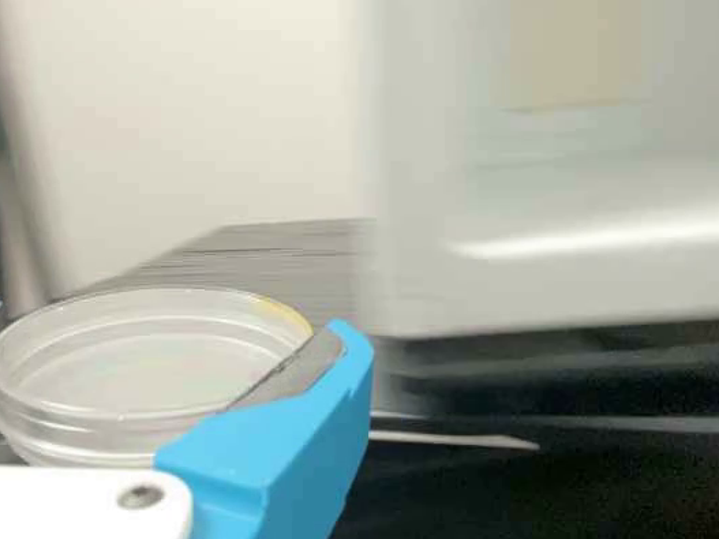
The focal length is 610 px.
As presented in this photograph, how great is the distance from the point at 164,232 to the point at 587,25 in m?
0.819

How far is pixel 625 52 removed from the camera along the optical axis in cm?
48.1

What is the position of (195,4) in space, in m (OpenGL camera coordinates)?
(-0.255, 0.412, -0.960)

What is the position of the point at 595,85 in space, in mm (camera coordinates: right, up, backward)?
(183, 143, -490)

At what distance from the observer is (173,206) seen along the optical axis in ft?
3.531

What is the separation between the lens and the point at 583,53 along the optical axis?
0.484m

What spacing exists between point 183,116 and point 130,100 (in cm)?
9.9

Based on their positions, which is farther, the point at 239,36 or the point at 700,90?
the point at 239,36

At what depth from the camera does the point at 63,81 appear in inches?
41.32

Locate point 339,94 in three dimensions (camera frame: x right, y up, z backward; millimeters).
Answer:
(-32, 269, -954)

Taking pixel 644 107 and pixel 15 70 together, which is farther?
pixel 15 70

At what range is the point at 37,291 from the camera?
118.5 cm

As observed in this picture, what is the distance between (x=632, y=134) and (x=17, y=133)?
1.035 metres

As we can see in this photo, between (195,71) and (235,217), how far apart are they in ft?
0.799

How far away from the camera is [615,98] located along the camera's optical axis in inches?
19.36

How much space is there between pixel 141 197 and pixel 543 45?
803 millimetres

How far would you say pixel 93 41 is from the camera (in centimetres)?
101.5

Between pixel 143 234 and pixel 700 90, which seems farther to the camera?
pixel 143 234

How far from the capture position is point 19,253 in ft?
3.830

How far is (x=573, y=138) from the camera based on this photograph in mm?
503

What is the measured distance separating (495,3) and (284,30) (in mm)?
536
